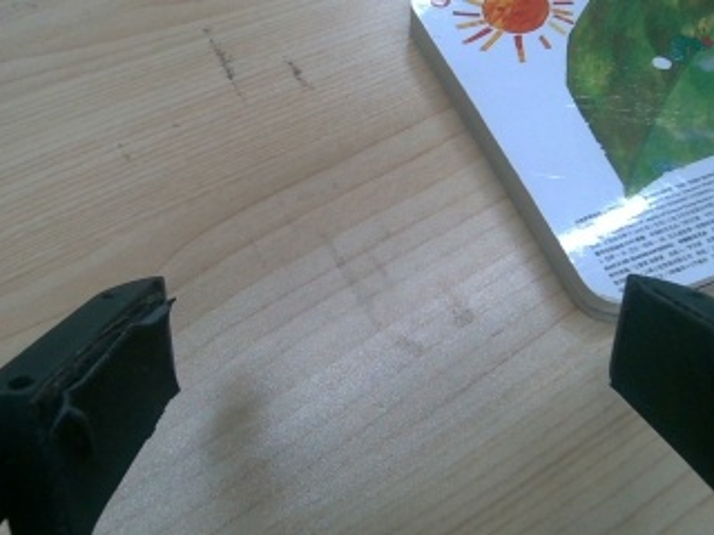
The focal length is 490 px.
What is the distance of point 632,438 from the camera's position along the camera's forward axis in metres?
0.115

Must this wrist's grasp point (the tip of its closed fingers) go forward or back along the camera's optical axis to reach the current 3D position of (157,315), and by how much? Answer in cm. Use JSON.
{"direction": "back", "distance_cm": 3.5}

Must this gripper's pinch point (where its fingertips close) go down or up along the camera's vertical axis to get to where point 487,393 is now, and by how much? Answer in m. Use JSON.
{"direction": "down", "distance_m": 0.023}

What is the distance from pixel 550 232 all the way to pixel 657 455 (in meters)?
0.058

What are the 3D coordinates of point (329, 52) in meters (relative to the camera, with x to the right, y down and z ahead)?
(-0.010, -0.077, 0.172)

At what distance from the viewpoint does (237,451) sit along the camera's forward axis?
114 millimetres

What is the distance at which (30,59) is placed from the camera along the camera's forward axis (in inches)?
6.82

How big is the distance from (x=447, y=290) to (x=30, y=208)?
128 millimetres

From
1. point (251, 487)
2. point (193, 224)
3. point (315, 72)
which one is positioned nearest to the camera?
point (251, 487)

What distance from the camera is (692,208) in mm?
130

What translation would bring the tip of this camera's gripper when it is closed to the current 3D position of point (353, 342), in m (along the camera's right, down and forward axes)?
(-0.006, 0.012, 0.012)

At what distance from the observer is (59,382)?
2.33 inches

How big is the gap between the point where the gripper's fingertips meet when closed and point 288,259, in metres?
0.035

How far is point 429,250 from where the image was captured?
13.7cm

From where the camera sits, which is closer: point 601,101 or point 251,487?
point 251,487

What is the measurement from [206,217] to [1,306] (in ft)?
0.202

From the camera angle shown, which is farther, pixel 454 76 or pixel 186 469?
pixel 454 76

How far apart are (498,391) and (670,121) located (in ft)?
0.308

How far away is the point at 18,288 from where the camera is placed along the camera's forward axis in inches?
5.24

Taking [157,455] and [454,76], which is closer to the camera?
[157,455]

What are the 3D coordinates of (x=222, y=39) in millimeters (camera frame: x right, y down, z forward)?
(-50, -84, 176)

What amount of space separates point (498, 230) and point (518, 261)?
1.1cm

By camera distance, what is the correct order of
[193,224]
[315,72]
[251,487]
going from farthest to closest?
[315,72]
[193,224]
[251,487]

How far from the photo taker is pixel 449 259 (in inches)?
5.34

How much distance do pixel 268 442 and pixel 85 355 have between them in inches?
2.39

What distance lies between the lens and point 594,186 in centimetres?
13.4

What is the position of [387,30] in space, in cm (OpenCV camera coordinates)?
(1.1, -8.7, 17.7)
